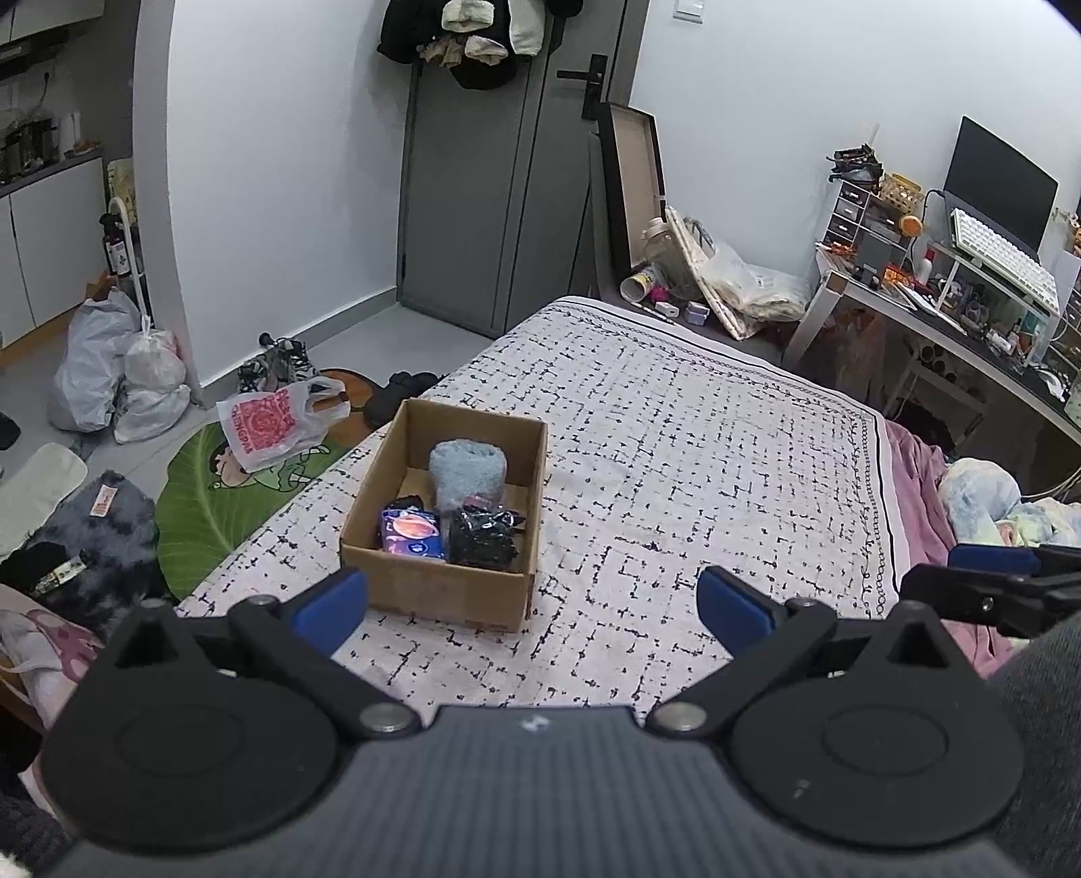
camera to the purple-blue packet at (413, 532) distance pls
17.4 in
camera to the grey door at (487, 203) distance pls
60.8 in
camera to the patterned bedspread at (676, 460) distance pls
25.5 in
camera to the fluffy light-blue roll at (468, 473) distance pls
18.7 in
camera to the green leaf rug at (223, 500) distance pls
40.5 in
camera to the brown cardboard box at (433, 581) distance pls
15.0 in
